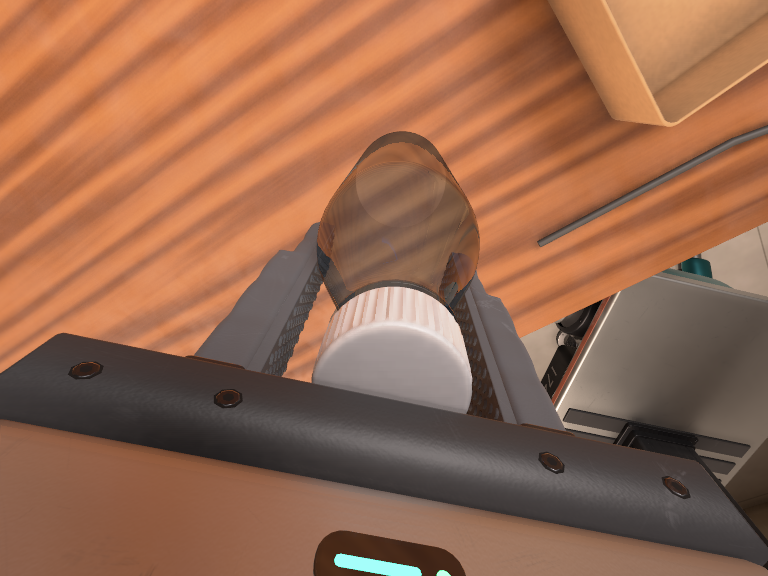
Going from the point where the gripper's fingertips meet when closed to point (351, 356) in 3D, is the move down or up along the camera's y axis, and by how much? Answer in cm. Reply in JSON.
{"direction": "down", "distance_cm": 2.7}

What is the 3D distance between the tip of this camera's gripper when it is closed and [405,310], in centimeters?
13.1

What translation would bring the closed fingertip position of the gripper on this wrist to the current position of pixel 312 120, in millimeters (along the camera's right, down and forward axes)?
(-74, -153, 200)

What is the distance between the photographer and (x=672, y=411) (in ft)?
2.143

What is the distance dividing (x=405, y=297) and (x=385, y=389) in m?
0.019

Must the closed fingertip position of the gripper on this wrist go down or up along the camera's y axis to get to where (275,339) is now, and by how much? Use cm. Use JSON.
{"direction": "down", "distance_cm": 2.8}

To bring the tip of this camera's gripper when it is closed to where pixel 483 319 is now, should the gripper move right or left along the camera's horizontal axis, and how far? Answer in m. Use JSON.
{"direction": "right", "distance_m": 0.033}

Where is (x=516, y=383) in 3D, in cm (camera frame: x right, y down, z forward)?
(3.6, 2.6, 11.2)

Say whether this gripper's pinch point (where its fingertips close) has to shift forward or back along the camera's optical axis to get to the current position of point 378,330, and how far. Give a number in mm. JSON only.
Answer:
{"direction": "back", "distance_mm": 133}

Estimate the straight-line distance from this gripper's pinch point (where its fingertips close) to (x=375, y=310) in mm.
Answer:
131

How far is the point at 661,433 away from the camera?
0.658 metres

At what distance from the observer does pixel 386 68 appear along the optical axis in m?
0.385

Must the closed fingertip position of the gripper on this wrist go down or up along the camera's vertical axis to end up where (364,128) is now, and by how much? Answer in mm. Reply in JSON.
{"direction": "up", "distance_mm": 146}

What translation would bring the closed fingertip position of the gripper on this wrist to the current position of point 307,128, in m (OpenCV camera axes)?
(-0.079, -0.147, 0.203)

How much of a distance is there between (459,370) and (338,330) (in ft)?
0.080

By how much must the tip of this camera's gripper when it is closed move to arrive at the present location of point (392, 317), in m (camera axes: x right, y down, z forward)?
(-0.001, 0.020, -0.132)

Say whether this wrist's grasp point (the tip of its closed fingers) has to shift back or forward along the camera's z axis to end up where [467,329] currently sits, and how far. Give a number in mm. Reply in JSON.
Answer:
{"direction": "back", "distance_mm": 63}

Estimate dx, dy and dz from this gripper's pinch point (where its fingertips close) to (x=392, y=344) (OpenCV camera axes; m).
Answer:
(-0.001, 0.025, -0.132)

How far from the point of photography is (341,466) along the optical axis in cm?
6.3

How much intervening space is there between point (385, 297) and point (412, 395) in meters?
0.020
